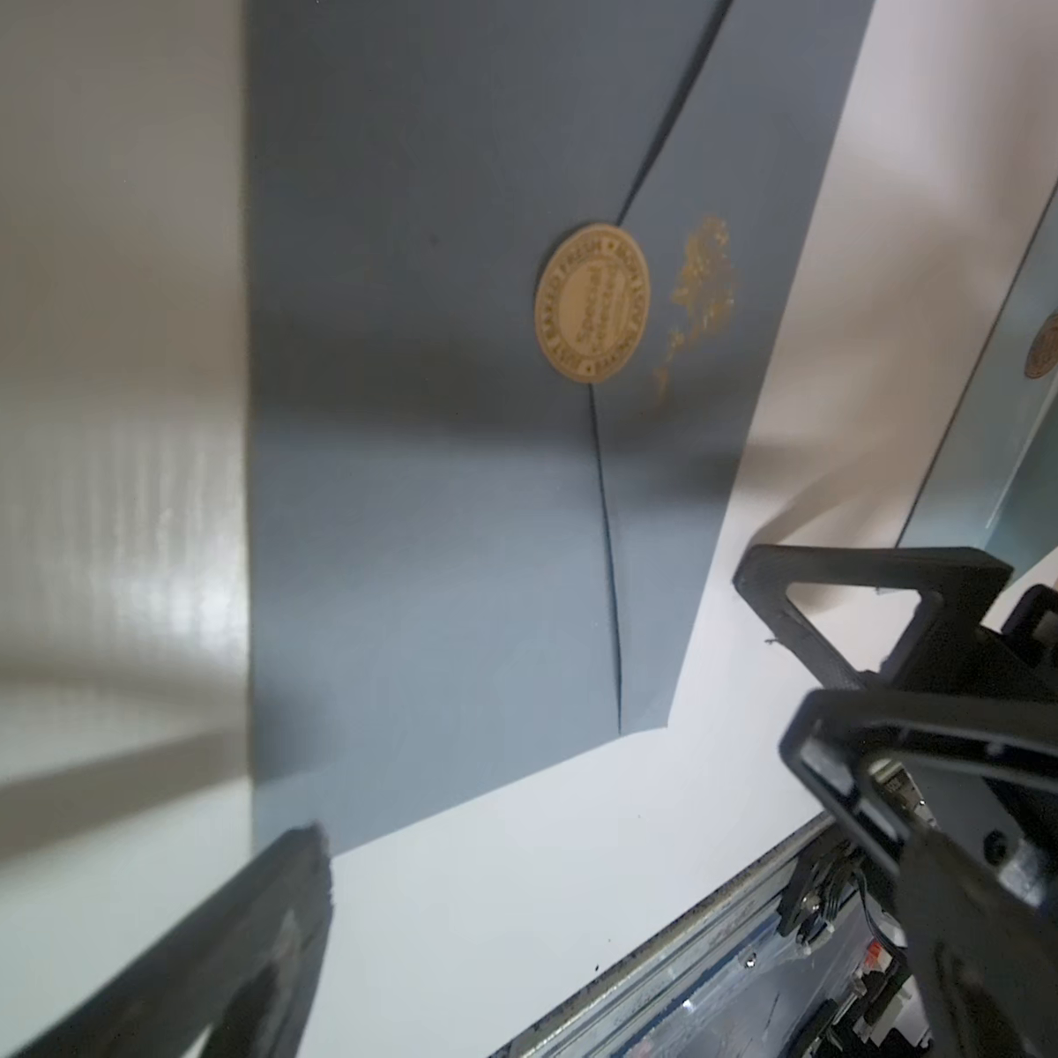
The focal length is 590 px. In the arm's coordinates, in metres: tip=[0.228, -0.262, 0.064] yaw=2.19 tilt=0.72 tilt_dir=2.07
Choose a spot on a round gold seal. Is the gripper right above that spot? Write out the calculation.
Round gold seal: pixel (592, 292)
Where the gripper would land: (457, 673)
Error right in the picture ≈ 0.037 m
Error up in the picture ≈ 0.069 m
Picture right, in the arm's axes = (cos(yaw), sin(yaw)) = (cos(2.19), sin(2.19)) = (-0.580, 0.814)
Picture up, in the arm's axes = (-sin(yaw), cos(yaw)) = (-0.814, -0.580)
Move = error right × picture right + error up × picture up = 0.037 × (-0.580, 0.814) + 0.069 × (-0.814, -0.580) = (-0.078, -0.010) m
Target = tip + move = (0.228, -0.262) + (-0.078, -0.010) = (0.150, -0.272) m
Length of the move = √((-0.078)² + (-0.010)²) = 0.079 m
Lined up (within 0.02 m)? 0.079 ≥ 0.02, so no
